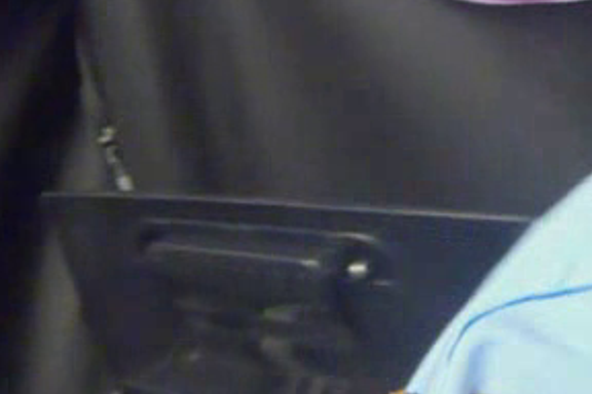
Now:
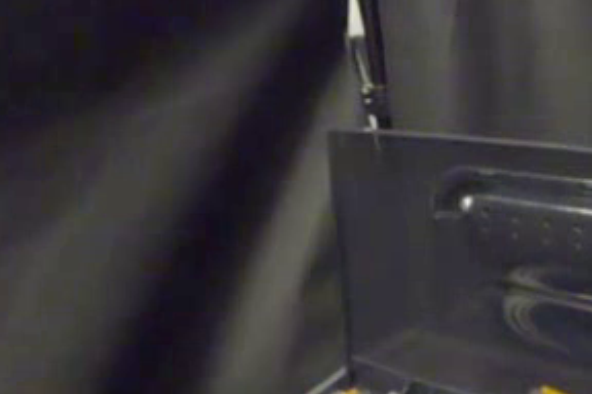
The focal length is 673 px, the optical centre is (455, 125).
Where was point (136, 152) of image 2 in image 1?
out of view
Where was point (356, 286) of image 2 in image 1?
[99, 326]
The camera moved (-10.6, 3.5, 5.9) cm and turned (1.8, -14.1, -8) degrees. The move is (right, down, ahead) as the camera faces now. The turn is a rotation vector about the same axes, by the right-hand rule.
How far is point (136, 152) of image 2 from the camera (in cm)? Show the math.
Match in image 1: out of view, so can't triangulate
Estimated depth ≈ 43.3 cm
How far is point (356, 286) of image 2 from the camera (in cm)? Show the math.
Match in image 1: (99, 326)
Lens distortion: too large to triangulate
Estimated depth ≈ 40.0 cm
